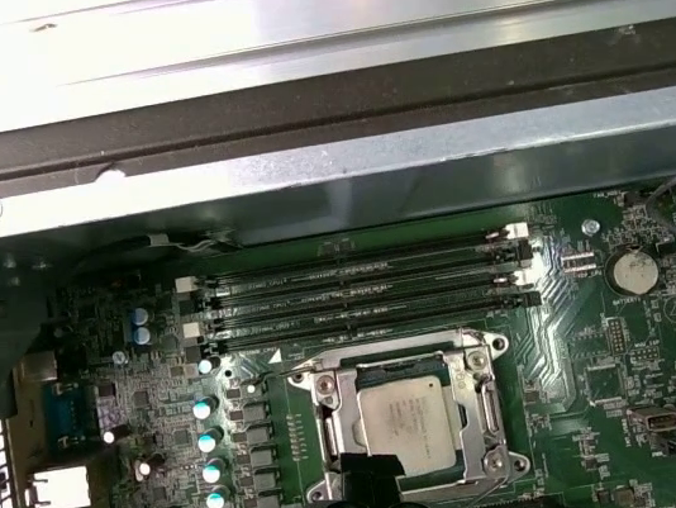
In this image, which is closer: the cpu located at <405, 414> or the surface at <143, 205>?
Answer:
surface at <143, 205>
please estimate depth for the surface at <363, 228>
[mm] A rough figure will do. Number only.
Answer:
230
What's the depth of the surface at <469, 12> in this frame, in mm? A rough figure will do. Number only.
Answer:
270
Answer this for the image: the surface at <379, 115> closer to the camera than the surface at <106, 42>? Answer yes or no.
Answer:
Yes.
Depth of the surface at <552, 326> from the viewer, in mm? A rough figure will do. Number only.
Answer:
232
